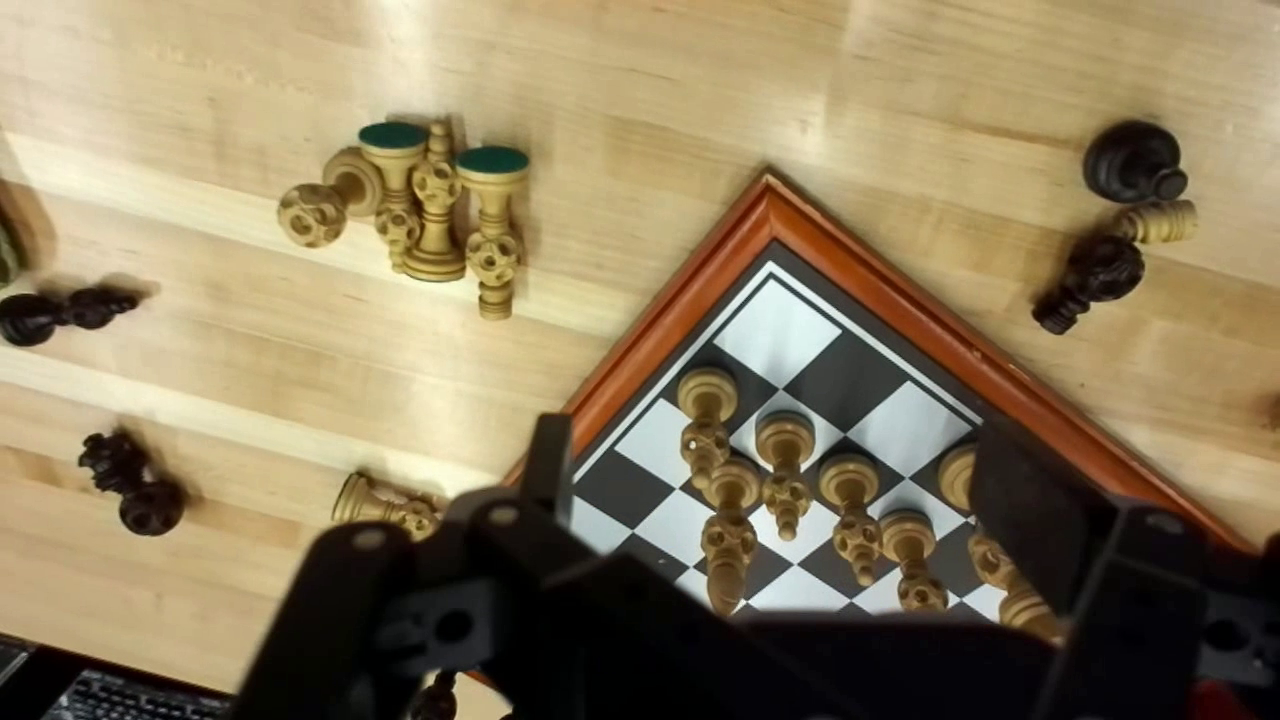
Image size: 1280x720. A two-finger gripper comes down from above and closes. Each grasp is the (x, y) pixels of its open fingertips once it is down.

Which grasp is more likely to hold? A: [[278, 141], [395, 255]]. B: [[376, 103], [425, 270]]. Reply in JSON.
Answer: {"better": "A", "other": "misses"}

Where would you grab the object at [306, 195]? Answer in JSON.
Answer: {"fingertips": [[301, 151], [374, 243]]}

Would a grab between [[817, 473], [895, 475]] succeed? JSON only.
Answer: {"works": false, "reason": "slips"}

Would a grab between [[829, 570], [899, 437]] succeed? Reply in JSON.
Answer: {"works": true}

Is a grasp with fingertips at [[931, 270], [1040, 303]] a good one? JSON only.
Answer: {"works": false, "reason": "finger_hits_object"}

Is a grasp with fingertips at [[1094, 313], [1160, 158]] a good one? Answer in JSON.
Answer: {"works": false, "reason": "finger_hits_object"}

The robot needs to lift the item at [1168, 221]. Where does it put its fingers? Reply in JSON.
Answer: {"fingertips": [[1033, 236], [1225, 232]]}

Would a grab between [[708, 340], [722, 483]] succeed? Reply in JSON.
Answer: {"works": false, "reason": "blocked"}

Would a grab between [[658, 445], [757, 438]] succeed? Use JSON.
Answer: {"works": true}

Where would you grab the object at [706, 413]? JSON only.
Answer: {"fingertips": [[645, 438], [774, 421]]}

